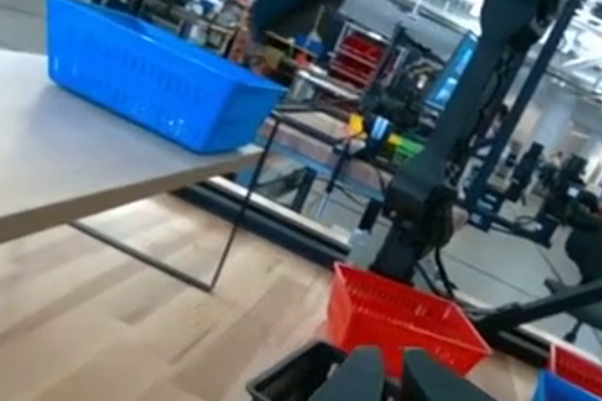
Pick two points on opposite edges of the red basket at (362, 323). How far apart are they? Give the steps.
True span ~ 15.8 cm
Edge pixels: (329, 306), (479, 359)
Apparent span = sqrt((479 - 329)**2 + (359 - 306)**2) = 159 px
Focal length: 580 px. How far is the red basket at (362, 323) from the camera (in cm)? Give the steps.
Distance from the camera = focal length * true span / apparent span = 580 * 15.8 / 159 = 57.6 cm
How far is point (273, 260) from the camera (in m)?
0.711
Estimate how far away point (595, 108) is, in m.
3.510
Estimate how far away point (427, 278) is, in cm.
75.1
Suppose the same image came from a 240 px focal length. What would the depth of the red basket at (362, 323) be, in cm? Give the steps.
Distance from the camera = focal length * true span / apparent span = 240 * 15.8 / 159 = 23.8 cm
